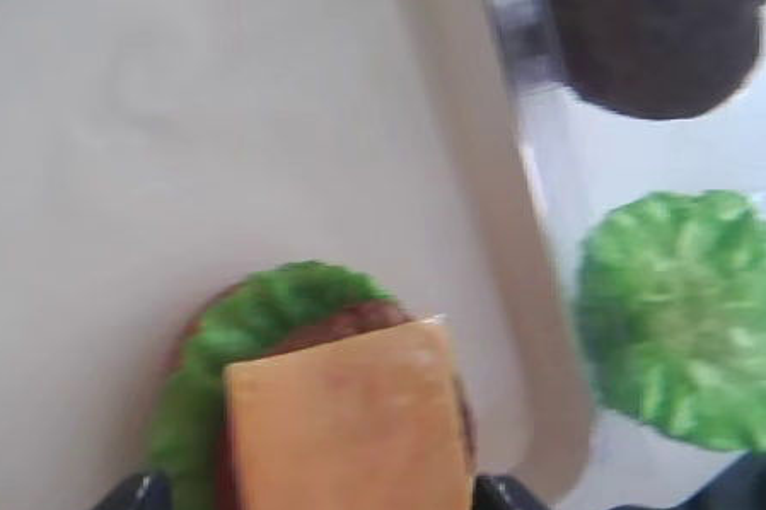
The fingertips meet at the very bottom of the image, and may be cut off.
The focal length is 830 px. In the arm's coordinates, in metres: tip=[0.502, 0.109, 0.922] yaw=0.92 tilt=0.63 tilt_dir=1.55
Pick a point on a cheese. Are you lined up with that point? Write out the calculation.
Cheese: at (350, 475)
Spot straight below the gripper: (63, 404)
Error right in the picture ~ 0.055 m
Error up in the picture ~ -0.015 m
Picture right, in the arm's axes = (cos(yaw), sin(yaw)) = (cos(0.92), sin(0.92)) = (0.606, 0.796)
Picture up, in the arm's axes = (-sin(yaw), cos(yaw)) = (-0.796, 0.606)
Move = error right * picture right + error up * picture up = 0.055 * (0.606, 0.796) + (-0.015) * (-0.796, 0.606) = (0.045, 0.035) m
Goal = tip + move = (0.502, 0.109) + (0.045, 0.035) = (0.547, 0.144) m
Length of the move = sqrt(0.045**2 + 0.035**2) = 0.057 m
Lined up (within 0.02 m)? 0.057 >= 0.02, so no
